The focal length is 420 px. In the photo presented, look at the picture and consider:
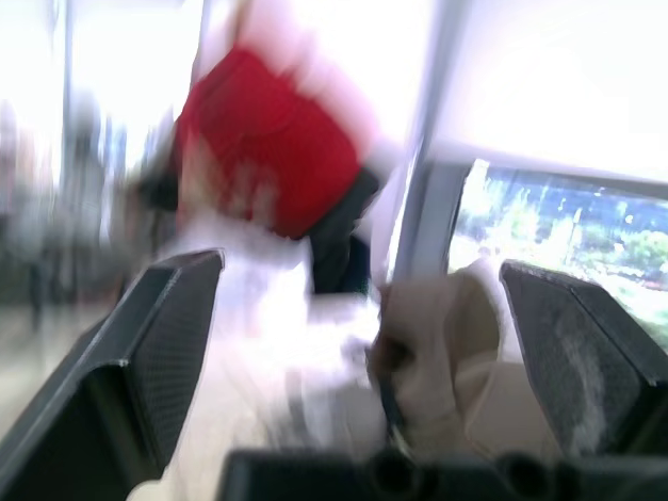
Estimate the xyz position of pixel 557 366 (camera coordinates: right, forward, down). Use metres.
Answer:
(0.043, 0.078, 0.022)

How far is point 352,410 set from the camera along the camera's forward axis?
0.966 feet

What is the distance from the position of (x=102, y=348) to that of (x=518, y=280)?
0.085 metres

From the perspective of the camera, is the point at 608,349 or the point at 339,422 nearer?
the point at 608,349

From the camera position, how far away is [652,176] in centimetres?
91.2

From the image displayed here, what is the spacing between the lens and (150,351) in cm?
6.5

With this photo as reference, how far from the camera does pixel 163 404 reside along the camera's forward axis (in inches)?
2.67

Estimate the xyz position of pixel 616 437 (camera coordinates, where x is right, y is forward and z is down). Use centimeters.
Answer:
(4.3, 6.2, 2.9)

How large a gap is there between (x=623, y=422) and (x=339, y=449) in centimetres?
24.3

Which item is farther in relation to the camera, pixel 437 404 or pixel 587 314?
pixel 437 404

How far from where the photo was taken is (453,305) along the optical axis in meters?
0.284

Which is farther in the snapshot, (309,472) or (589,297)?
(589,297)

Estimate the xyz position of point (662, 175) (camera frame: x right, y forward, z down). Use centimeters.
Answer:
(72.6, 90.4, -16.6)

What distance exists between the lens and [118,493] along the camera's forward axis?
0.064 metres

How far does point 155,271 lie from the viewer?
0.078 metres

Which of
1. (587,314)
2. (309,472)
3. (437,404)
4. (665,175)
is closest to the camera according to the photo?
(309,472)

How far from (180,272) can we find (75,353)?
0.072ft

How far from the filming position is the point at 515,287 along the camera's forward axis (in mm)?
98

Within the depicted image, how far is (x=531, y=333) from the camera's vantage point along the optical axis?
8.9cm

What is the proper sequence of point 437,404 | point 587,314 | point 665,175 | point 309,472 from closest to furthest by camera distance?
point 309,472, point 587,314, point 437,404, point 665,175

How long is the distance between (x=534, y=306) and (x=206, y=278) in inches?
2.82

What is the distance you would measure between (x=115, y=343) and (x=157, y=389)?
1.0cm

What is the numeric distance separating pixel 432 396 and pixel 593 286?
0.738 ft
